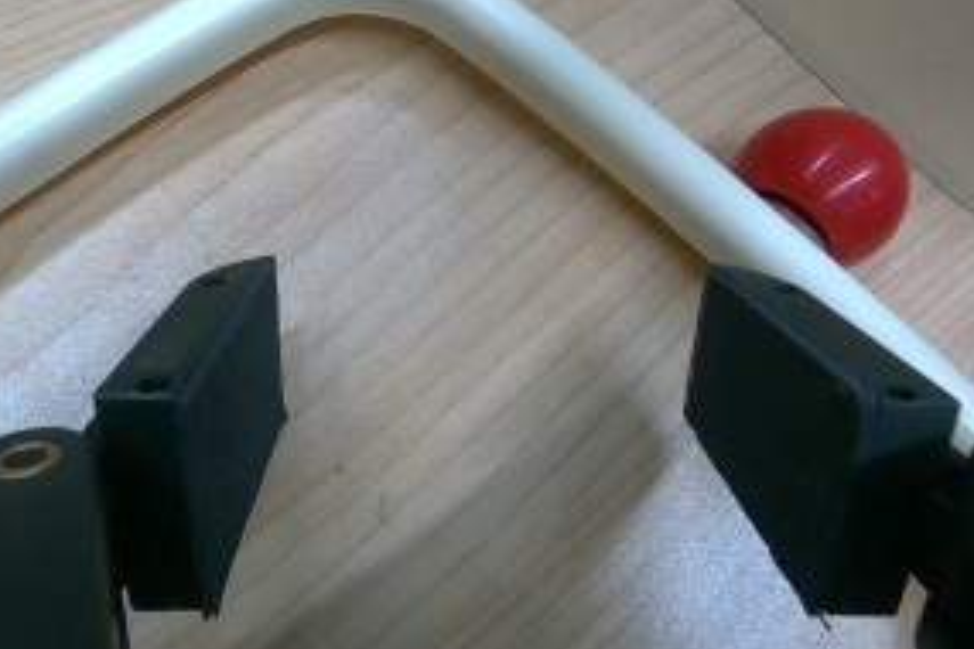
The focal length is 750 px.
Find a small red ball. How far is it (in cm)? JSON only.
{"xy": [828, 182], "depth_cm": 10.6}
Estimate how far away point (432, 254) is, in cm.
11.7
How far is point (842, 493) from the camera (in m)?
0.066
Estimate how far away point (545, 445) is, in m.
0.108
